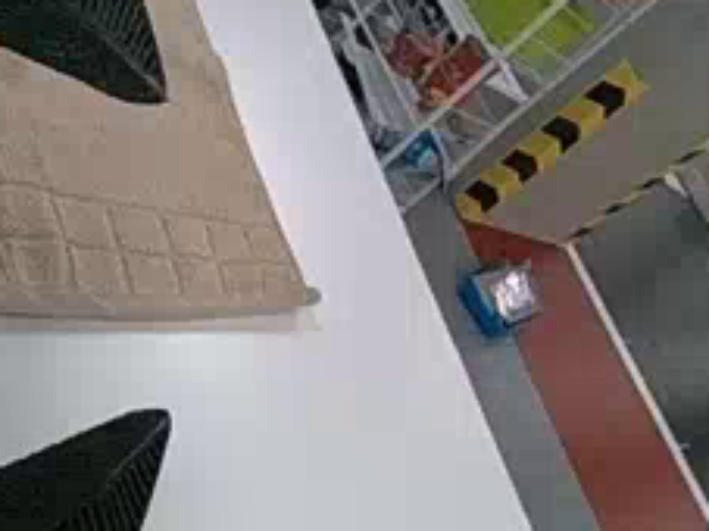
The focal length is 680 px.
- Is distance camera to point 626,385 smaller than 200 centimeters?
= No
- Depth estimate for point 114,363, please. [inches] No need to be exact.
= 13
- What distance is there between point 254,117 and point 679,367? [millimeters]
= 3367
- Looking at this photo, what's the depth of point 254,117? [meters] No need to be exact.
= 0.52
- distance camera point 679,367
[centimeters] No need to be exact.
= 333
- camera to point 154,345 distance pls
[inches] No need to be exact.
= 14
